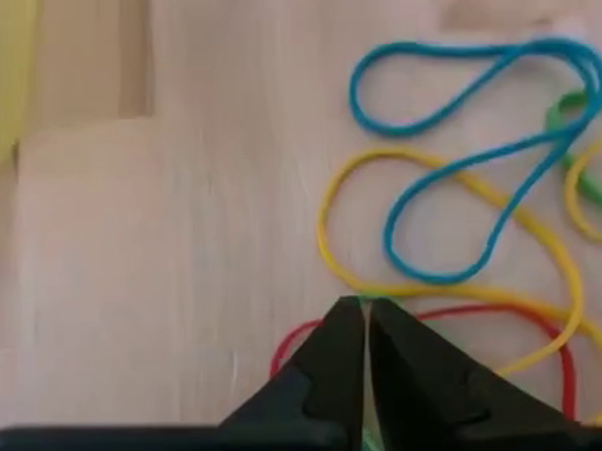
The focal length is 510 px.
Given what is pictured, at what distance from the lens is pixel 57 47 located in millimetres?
163

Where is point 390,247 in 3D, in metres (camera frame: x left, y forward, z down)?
(-0.024, 0.136, 0.006)

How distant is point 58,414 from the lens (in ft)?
0.454

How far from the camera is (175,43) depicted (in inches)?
6.27

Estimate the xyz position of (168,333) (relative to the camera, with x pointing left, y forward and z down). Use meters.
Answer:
(0.036, 0.140, 0.030)

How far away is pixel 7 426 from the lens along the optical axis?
14.3 centimetres

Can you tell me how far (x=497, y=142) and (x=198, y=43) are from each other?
3.71 inches

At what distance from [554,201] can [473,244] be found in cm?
2.5

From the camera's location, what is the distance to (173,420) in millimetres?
135

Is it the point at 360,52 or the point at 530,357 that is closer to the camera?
the point at 530,357

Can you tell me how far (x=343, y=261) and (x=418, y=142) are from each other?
0.040 metres

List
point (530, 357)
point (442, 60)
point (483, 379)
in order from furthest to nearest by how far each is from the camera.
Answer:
1. point (442, 60)
2. point (530, 357)
3. point (483, 379)

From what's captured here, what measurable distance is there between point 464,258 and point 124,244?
95 millimetres

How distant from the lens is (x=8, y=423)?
0.139 metres

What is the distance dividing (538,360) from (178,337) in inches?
3.74

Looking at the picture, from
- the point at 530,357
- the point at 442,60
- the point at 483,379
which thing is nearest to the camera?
the point at 483,379

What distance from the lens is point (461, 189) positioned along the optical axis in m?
0.139

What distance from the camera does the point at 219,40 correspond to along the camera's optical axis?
15.8cm

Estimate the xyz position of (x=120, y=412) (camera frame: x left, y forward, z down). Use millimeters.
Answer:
(48, 137, 50)

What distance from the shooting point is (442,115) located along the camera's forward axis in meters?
0.143

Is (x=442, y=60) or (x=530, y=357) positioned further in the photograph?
(x=442, y=60)

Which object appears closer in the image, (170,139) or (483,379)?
(483,379)

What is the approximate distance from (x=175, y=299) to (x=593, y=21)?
0.477ft
